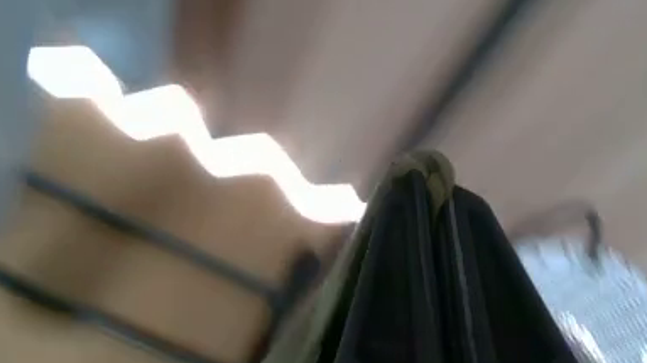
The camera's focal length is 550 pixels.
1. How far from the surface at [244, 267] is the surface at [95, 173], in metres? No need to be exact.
0.27 metres
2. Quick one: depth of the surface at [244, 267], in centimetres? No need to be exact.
89 centimetres
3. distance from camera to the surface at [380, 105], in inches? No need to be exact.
34 inches
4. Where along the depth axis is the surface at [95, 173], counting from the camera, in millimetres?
886 millimetres
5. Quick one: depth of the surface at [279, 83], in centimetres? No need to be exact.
90 centimetres
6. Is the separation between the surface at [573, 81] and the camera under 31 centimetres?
no
